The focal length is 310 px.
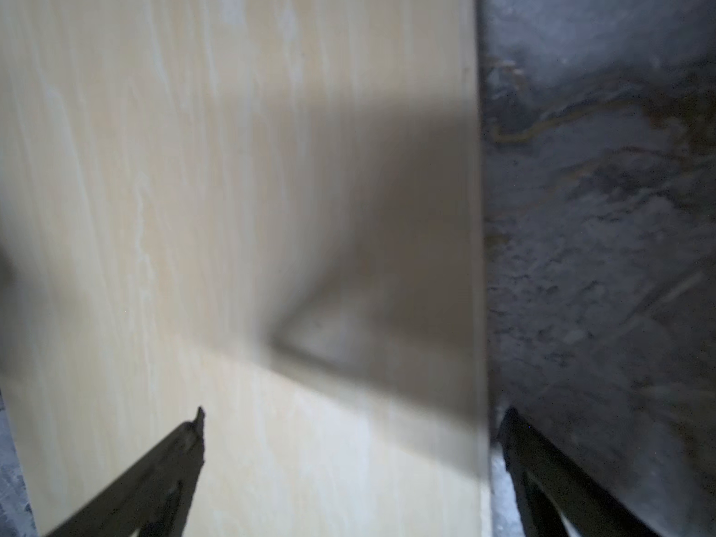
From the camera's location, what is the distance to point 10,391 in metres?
0.200

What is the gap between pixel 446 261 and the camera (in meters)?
0.090

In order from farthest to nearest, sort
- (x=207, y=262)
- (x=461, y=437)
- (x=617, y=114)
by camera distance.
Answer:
(x=207, y=262) → (x=461, y=437) → (x=617, y=114)

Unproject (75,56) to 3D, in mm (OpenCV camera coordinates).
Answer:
(-117, -82, 126)

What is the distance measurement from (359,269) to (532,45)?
72 millimetres

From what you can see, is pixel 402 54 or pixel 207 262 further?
pixel 207 262

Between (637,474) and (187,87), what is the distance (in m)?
0.178

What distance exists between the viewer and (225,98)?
10.2 centimetres

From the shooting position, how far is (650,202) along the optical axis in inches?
2.94

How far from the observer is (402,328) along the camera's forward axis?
0.097m

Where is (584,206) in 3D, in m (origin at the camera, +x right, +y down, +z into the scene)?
(0.058, -0.015, 0.079)

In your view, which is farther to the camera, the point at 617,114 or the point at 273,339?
the point at 273,339

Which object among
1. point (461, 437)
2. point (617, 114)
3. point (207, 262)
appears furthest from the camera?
point (207, 262)

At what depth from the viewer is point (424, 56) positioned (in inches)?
3.21

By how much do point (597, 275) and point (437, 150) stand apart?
0.171 ft

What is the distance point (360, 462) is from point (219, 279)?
82mm

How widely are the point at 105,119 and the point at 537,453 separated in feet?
0.610

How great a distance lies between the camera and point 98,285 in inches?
5.75

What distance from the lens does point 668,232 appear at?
0.244 ft

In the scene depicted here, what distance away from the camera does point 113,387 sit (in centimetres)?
15.6

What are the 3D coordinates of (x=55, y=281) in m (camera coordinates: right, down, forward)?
(-0.157, 0.006, 0.159)

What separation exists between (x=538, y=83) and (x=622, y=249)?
0.146 ft

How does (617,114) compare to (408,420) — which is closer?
(617,114)
